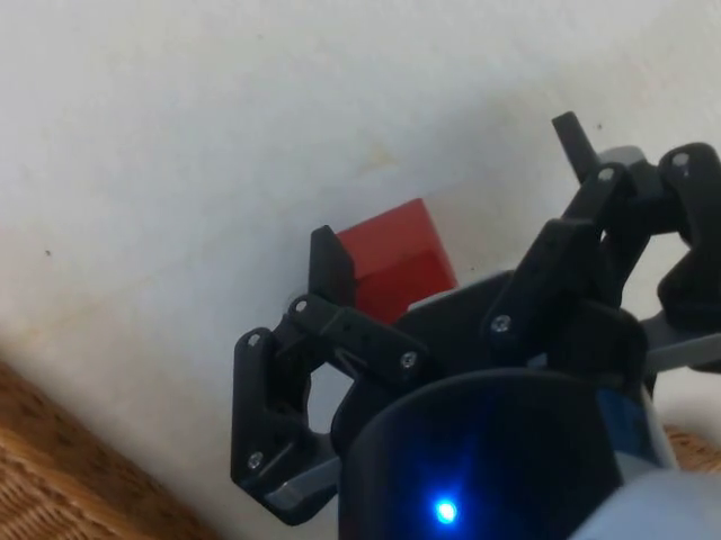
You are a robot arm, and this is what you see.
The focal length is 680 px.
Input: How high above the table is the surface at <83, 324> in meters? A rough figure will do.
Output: 0.00 m
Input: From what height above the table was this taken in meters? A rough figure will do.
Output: 0.30 m
